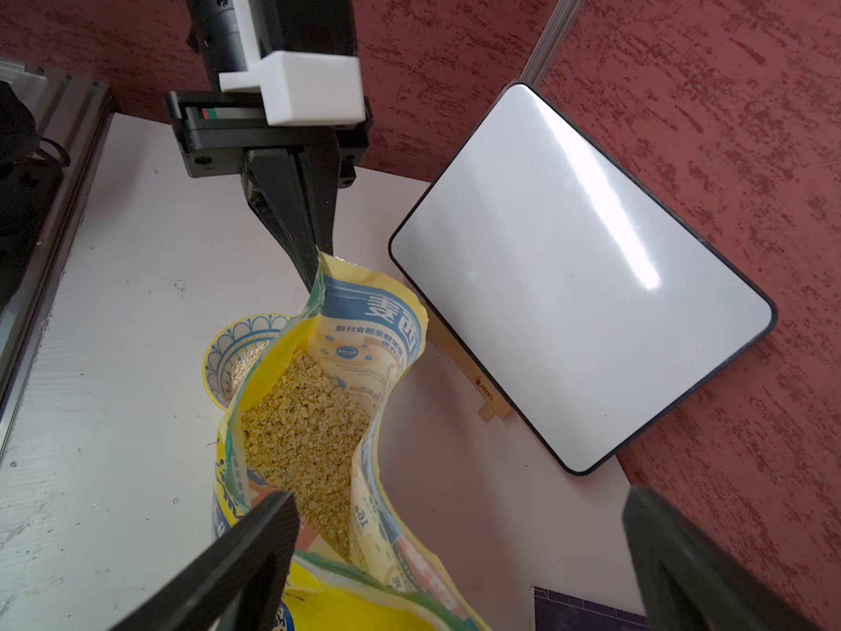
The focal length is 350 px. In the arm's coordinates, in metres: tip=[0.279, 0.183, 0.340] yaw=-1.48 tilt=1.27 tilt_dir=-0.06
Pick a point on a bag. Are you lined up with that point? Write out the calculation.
Bag: pixel (338, 323)
Spot straight below the gripper: (292, 625)
Error right in the picture: about -0.042 m, after correcting for the viewing angle (in raw pixels, the point is right of the landing spot)
Error up in the picture: about 0.121 m
Picture right, in the arm's axes = (cos(yaw), sin(yaw)) = (cos(-1.48), sin(-1.48)) = (0.091, -0.996)
Picture up, in the arm's axes = (-sin(yaw), cos(yaw)) = (0.996, 0.091)
Move = error right * picture right + error up * picture up = -0.042 * (0.091, -0.996) + 0.121 * (0.996, 0.091) = (0.117, 0.053) m
New position = tip + move = (0.279, 0.183) + (0.117, 0.053) = (0.396, 0.236) m
Length of the move = sqrt(0.117^2 + 0.053^2) = 0.128 m
Lined up (within 0.02 m)? 0.128 >= 0.02, so no
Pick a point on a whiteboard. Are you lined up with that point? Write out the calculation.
Whiteboard: pixel (597, 309)
Spot straight below the gripper: (292, 625)
Error right in the picture: about 0.249 m
Error up in the picture: about 0.283 m
Picture right, in the arm's axes = (cos(yaw), sin(yaw)) = (cos(-1.48), sin(-1.48)) = (0.091, -0.996)
Picture up, in the arm's axes = (-sin(yaw), cos(yaw)) = (0.996, 0.091)
Move = error right * picture right + error up * picture up = 0.249 * (0.091, -0.996) + 0.283 * (0.996, 0.091) = (0.305, -0.222) m
New position = tip + move = (0.279, 0.183) + (0.305, -0.222) = (0.584, -0.039) m
Length of the move = sqrt(0.305^2 + (-0.222)^2) = 0.377 m
Lined up (within 0.02 m)? 0.377 >= 0.02, so no
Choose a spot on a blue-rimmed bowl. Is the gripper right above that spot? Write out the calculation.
Blue-rimmed bowl: pixel (250, 334)
Spot straight below the gripper: (292, 625)
Error right in the picture: about -0.126 m
Error up in the picture: about 0.230 m
Picture right, in the arm's axes = (cos(yaw), sin(yaw)) = (cos(-1.48), sin(-1.48)) = (0.091, -0.996)
Picture up, in the arm's axes = (-sin(yaw), cos(yaw)) = (0.996, 0.091)
Move = error right * picture right + error up * picture up = -0.126 * (0.091, -0.996) + 0.230 * (0.996, 0.091) = (0.218, 0.146) m
New position = tip + move = (0.279, 0.183) + (0.218, 0.146) = (0.497, 0.329) m
Length of the move = sqrt(0.218^2 + 0.146^2) = 0.262 m
Lined up (within 0.02 m)? 0.262 >= 0.02, so no
